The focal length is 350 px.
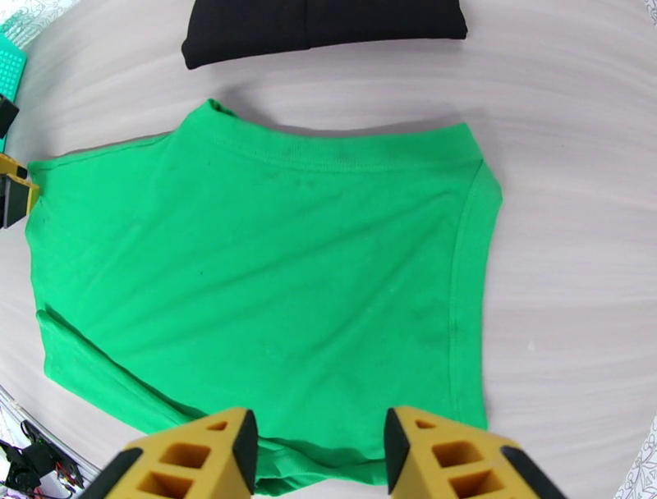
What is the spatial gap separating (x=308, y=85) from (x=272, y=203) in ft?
0.293

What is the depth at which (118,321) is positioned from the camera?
28.5 cm

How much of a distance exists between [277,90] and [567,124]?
0.707 ft

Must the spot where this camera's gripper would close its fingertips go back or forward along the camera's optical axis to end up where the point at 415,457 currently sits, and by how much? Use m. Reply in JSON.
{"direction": "back", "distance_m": 0.028}

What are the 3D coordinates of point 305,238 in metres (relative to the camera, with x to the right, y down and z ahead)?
(-0.012, -0.010, 0.233)

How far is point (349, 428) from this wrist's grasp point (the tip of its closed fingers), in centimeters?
16.9

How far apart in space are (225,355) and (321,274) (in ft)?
0.339

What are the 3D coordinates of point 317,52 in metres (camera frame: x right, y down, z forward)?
(-0.005, -0.148, 0.223)

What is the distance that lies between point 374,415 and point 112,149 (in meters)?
0.327

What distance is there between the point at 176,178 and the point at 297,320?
14.7 centimetres

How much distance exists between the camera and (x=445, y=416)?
219 millimetres

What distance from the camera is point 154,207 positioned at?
0.261m

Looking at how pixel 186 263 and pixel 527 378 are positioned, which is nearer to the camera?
pixel 527 378

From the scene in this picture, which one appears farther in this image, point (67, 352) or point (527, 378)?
point (67, 352)

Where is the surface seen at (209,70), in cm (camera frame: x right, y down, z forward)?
(-9.5, -15.2, 24.4)

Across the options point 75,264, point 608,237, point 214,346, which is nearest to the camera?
point 608,237

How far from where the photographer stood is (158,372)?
276 millimetres

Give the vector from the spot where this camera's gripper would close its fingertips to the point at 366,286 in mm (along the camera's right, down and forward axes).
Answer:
(25, -28, 136)

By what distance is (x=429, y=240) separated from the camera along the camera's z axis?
0.701ft

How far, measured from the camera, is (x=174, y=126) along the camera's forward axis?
0.255 meters

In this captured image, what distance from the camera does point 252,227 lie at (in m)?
0.242

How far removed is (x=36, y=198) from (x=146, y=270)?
217mm

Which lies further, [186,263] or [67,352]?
[67,352]

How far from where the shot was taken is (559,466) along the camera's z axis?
0.648ft

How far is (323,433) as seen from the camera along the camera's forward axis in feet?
0.793

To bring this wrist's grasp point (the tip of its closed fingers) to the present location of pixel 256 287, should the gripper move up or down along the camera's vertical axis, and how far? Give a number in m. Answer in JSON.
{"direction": "up", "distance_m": 0.025}

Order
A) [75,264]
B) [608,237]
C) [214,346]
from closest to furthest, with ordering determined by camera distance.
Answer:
[608,237]
[214,346]
[75,264]
